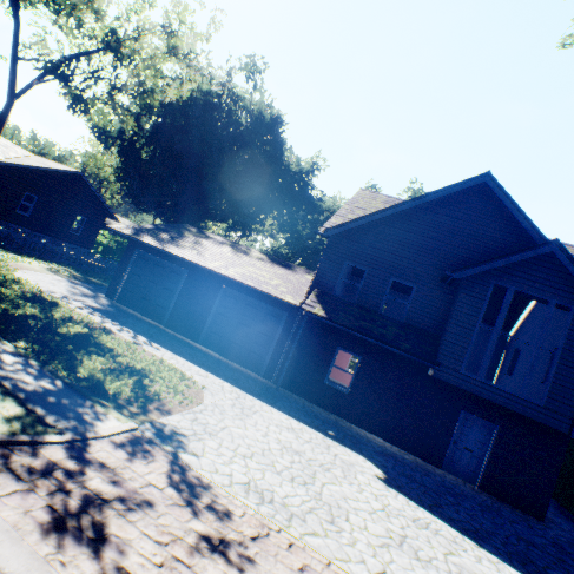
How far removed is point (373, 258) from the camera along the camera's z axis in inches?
651

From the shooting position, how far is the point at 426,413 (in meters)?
15.3

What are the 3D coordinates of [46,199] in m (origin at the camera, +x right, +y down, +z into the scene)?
(-18.15, -6.59, 26.33)

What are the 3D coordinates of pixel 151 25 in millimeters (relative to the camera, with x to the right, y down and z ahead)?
(-7731, -14925, 19543)

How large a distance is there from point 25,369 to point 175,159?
38.2 meters

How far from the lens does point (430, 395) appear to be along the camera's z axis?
15.4m

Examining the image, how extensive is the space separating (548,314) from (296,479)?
1068cm

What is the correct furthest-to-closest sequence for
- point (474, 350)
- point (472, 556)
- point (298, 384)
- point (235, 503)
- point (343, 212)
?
point (474, 350) → point (343, 212) → point (298, 384) → point (472, 556) → point (235, 503)

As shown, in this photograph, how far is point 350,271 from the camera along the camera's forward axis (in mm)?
26124

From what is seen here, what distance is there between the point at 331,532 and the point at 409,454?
9163 millimetres

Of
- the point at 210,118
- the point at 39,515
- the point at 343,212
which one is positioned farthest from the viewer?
the point at 210,118

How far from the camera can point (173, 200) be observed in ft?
144

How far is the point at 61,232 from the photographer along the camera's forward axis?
28.7 meters

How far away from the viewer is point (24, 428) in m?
5.41

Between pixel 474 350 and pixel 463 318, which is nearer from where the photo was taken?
pixel 463 318

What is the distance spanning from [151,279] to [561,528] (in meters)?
18.7

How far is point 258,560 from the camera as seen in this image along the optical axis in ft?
17.3

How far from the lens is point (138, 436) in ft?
22.8

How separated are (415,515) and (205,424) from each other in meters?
5.23

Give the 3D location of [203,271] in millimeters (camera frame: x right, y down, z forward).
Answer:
(-4184, -811, 18268)

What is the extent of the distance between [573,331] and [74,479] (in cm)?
1497

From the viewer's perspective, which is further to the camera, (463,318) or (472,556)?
(463,318)

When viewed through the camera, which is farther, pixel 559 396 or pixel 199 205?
pixel 199 205
